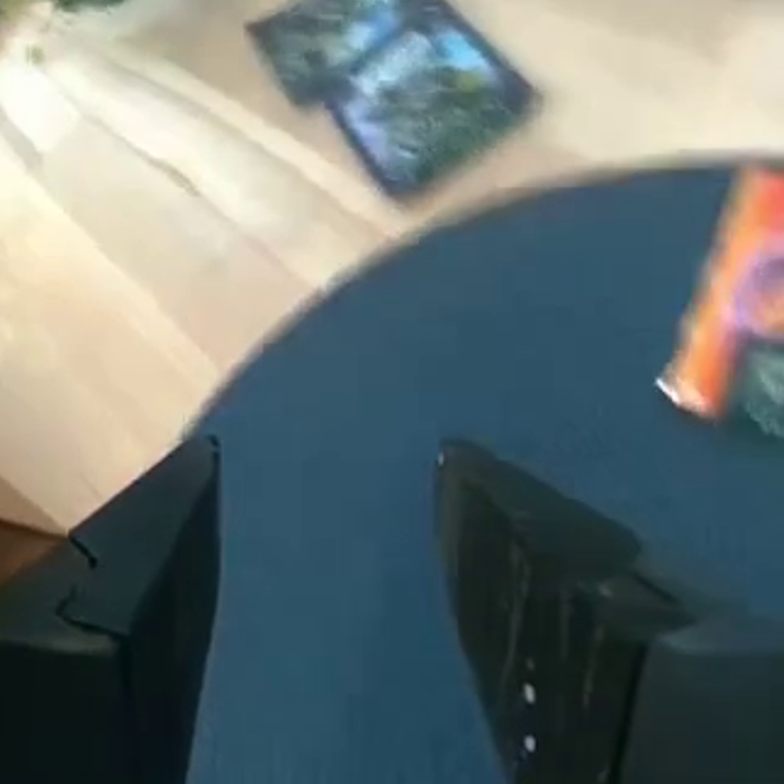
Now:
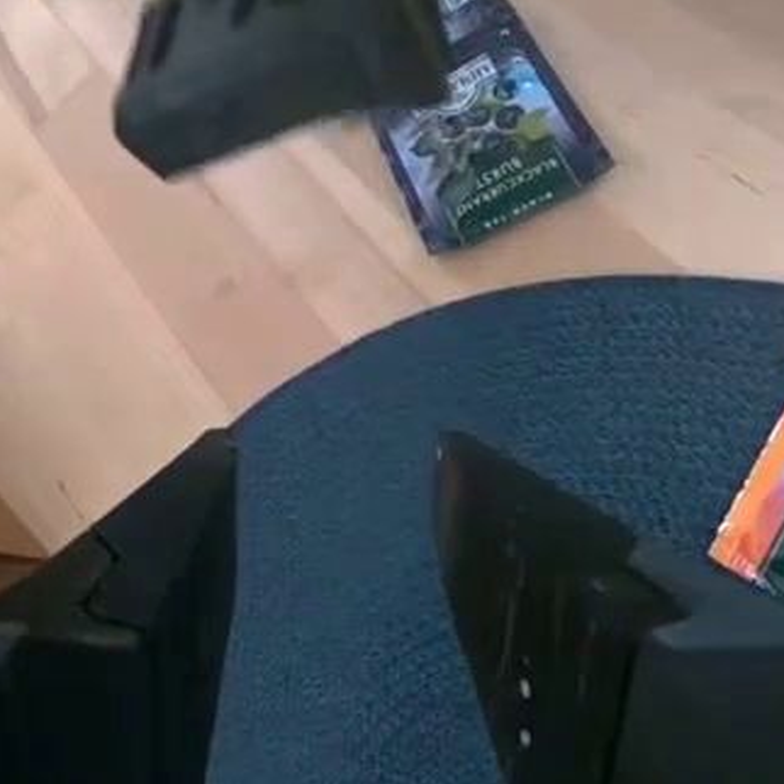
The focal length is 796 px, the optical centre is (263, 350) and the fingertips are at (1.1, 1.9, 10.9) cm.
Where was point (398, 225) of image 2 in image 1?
[357, 181]
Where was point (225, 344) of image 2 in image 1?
[213, 313]
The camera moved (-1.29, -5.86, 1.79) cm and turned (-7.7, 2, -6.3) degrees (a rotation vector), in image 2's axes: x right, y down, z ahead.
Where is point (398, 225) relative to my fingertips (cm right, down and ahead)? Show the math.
Match in image 1: (357, 181)
Lens distortion: small
With the camera's turn undone = (357, 181) rotated by (7.7, -2, 6.3) degrees = (357, 77)
Disparity in y = 77 - 225 = -148 px
Pixels from centre = 77 - 350 = -273 px
Depth = (focal length * move down - pixels from centre * move ahead) / disparity = (796 * (-5.86) - (-273) * 1.79) / (-148) = (-4664.56 - (-488.67)) / (-148) = -4175.89 / (-148) = 28.2 cm
Right of the camera = (x - centre x) * depth / focal length = (398 - 263) * 28.2 / 796 = 4.8 cm
Down from the camera = (y - centre y) * depth / focal length = (225 - 350) * 28.2 / 796 = -4.4 cm
Offset = (right, down, depth) - fingertips = (4.8, -4.4, 28.2) - (1.1, 1.9, 10.9) = (3.7, -6.3, 17.3) cm
Between the fingers? no
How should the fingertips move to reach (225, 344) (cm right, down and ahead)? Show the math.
Match in image 1: (213, 313)
Lens distortion: small
With the camera's turn undone = (213, 313) rotated by (7.7, -2, 6.3) degrees = (194, 197)
Disparity in y = 197 - 344 = -147 px
Pixels from centre = 197 - 350 = -153 px
Depth = (focal length * move down - pixels from centre * move ahead) / disparity = (796 * (-5.86) - (-153) * 1.79) / (-147) = (-4664.56 - (-273.87)) / (-147) = -4390.69 / (-147) = 29.9 cm
Right of the camera = (x - centre x) * depth / focal length = (225 - 263) * 29.9 / 796 = -1.4 cm
Down from the camera = (y - centre y) * depth / focal length = (344 - 350) * 29.9 / 796 = -0.2 cm
Offset = (right, down, depth) - fingertips = (-1.4, -0.2, 29.9) - (1.1, 1.9, 10.9) = (-2.5, -2.1, 19.0) cm
Between the fingers? no
